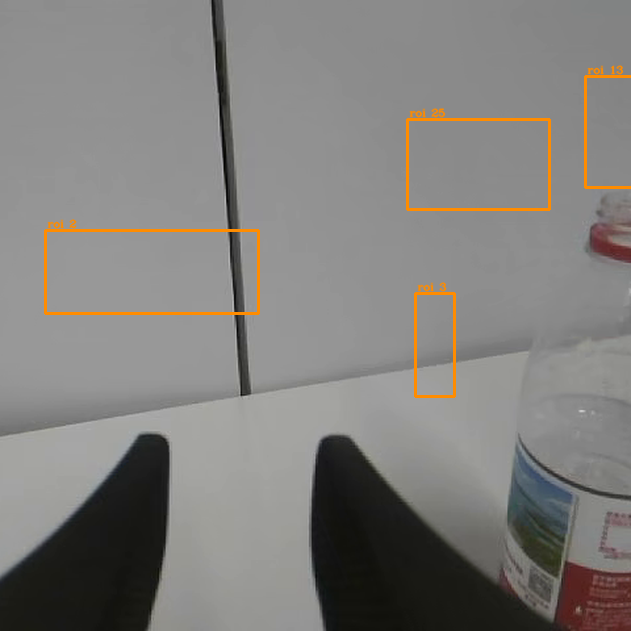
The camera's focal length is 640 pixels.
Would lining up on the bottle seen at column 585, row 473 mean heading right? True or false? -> True.
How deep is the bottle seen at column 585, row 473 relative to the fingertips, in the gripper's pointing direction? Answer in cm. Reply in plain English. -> 9.4 centimetres in the pointing direction.
